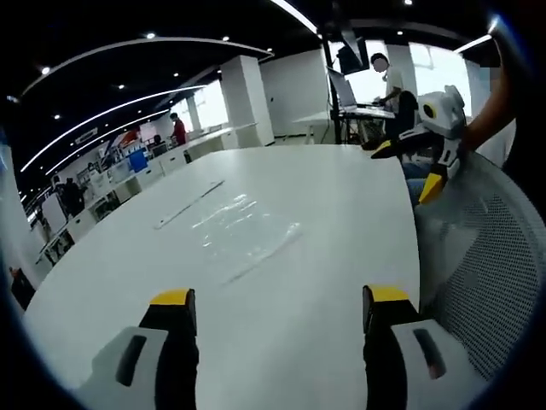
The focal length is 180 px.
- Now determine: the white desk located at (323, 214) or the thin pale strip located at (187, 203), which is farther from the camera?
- I think the thin pale strip.
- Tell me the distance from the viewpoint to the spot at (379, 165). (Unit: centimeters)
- It's 51.9 centimeters away.
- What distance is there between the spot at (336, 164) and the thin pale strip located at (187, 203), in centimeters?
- 51.3 centimeters
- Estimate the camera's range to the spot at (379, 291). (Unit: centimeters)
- Roughly 9.1 centimeters.
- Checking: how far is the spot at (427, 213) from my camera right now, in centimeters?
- It's roughly 24.7 centimeters from the lens.
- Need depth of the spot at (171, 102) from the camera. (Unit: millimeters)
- Looks like 5378 millimeters.
